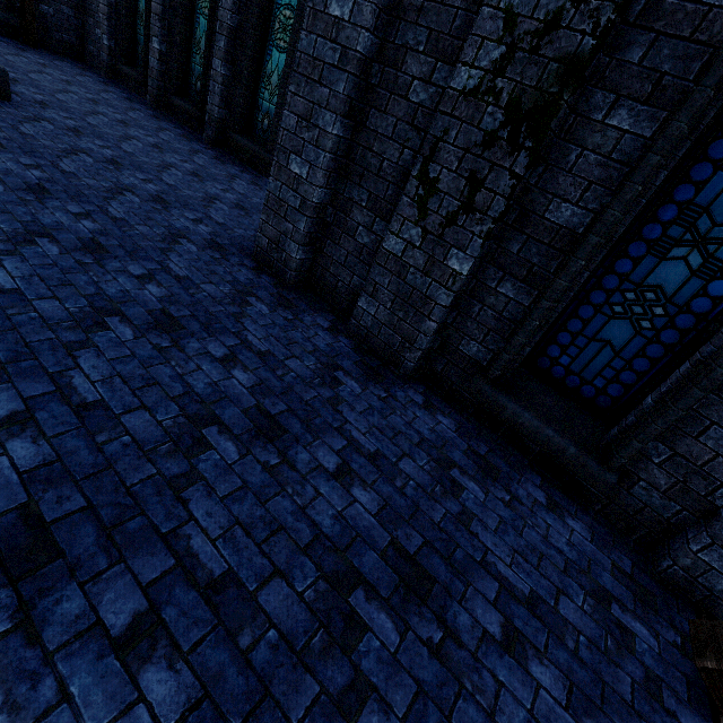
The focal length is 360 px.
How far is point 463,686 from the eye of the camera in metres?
1.98

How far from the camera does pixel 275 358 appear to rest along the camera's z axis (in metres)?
3.62

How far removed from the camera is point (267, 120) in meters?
9.15

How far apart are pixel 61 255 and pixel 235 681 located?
4.03 metres

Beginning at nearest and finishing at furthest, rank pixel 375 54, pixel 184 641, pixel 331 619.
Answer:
pixel 184 641 < pixel 331 619 < pixel 375 54

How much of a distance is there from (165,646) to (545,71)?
433 centimetres

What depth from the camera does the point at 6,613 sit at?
1553mm

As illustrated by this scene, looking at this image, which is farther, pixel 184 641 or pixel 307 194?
pixel 307 194

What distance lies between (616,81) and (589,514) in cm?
371

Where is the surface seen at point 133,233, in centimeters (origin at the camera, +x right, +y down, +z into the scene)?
(-286, -161, 454)

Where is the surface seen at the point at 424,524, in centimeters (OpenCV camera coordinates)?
(47, 123, 272)

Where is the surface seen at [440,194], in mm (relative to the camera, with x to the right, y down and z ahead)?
(746, -1584, 3436)

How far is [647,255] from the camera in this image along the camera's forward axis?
3227 millimetres

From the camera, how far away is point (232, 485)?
2.40 metres

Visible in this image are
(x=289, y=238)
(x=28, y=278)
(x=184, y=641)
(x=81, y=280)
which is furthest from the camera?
(x=289, y=238)

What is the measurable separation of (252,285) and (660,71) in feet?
13.9

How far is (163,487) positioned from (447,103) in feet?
12.4

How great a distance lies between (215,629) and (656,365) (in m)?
4.05

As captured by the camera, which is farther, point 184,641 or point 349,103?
point 349,103

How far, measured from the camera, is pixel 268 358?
11.7ft

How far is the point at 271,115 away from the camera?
9.03 meters

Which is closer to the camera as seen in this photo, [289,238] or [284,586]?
[284,586]

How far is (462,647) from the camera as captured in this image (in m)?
2.13
